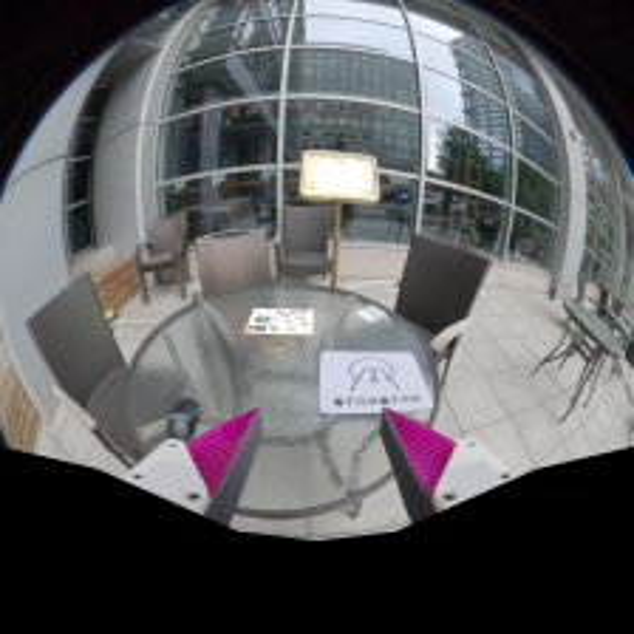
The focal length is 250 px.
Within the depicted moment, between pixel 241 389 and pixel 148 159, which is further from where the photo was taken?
pixel 148 159

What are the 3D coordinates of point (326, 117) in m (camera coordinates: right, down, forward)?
(0.114, -2.441, 2.296)

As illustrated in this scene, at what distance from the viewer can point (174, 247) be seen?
2.674m

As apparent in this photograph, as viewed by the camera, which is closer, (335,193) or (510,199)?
(335,193)

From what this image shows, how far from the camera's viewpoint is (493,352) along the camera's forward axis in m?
1.892

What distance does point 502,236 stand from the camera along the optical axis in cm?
303.4

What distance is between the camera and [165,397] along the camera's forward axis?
1.616ft

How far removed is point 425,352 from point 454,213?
3247mm

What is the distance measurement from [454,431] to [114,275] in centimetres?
371.5

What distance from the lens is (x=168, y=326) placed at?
758 mm

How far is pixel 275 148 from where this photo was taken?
8.286 ft

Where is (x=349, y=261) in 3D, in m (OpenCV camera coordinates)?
(0.417, -0.711, 3.171)

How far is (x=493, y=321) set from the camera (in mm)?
2401

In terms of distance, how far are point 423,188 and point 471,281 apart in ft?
7.047

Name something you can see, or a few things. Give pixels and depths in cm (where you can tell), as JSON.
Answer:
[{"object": "post", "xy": [335, 176], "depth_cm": 119.8}, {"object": "round glass table", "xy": [213, 369]}]

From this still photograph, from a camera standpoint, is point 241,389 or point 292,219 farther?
point 292,219

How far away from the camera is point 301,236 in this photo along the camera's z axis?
8.843 ft

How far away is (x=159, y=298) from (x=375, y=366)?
2.903m
